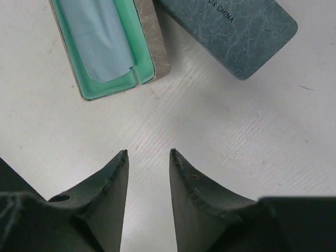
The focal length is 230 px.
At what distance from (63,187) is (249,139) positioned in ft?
0.866

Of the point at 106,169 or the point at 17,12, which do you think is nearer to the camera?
the point at 106,169

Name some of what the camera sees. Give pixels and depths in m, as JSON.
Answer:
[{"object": "beige case", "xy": [154, 43], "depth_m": 0.196}, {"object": "closed blue-grey case", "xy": [232, 27], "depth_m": 0.211}, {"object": "light blue cloth", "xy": [97, 36], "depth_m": 0.255}]

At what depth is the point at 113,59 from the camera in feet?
0.854

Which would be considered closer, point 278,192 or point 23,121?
point 278,192

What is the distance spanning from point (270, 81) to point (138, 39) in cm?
14.4

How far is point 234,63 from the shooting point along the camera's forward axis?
0.713ft

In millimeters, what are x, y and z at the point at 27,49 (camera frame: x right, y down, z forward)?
(-188, -102, 288)

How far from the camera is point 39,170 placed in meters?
0.324

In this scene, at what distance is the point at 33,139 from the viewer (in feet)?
1.034

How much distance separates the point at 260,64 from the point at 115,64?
6.08 inches

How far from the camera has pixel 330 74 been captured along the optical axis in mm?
238

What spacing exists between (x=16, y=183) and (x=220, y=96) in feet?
1.087

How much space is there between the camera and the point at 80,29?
24.5cm

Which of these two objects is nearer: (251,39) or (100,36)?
(251,39)

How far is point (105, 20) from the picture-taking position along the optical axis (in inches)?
9.97

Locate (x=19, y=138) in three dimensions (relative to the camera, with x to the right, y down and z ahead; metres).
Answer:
(-0.221, 0.018, 0.319)

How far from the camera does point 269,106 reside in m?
0.254
